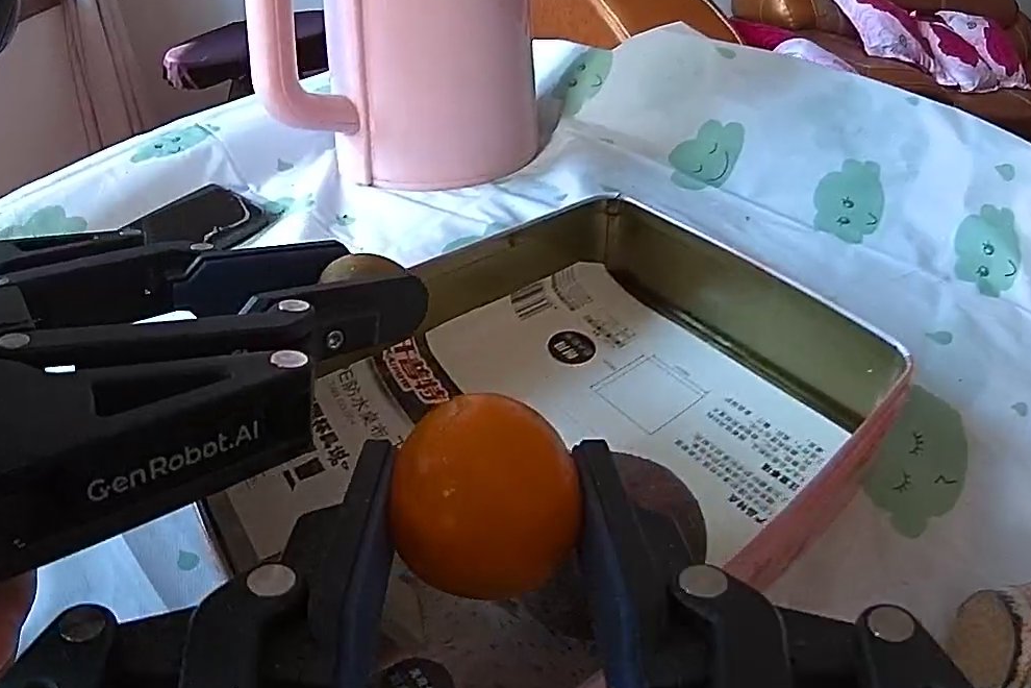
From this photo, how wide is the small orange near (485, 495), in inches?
1.2
